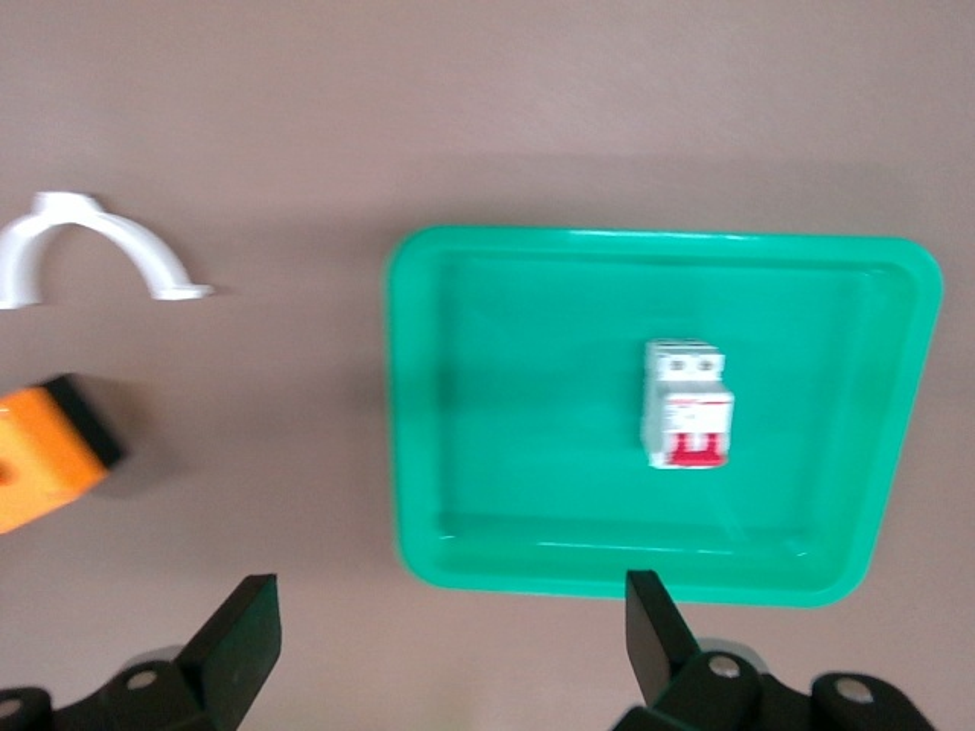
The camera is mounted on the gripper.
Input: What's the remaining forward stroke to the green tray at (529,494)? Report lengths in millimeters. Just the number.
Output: 271
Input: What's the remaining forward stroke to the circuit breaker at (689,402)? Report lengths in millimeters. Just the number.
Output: 180
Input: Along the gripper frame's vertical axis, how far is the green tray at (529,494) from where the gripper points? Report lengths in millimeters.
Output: 66 down
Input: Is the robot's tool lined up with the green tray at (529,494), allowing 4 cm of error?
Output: no
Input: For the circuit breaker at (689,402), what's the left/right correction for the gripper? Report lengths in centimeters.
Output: 12.8 to the right
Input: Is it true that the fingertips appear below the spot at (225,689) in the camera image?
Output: no
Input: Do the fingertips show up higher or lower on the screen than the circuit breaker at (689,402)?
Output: lower
